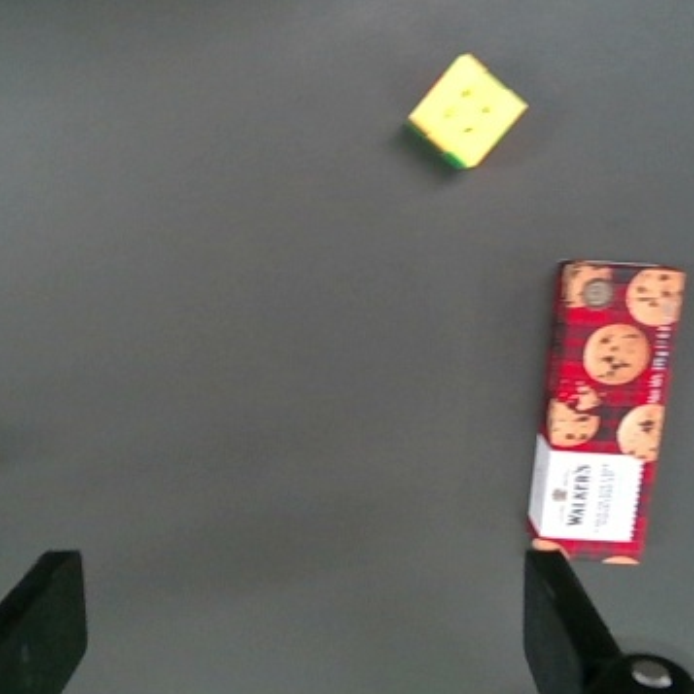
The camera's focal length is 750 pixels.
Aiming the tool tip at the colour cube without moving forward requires 3.7 inches to the right and 5.5 inches up.
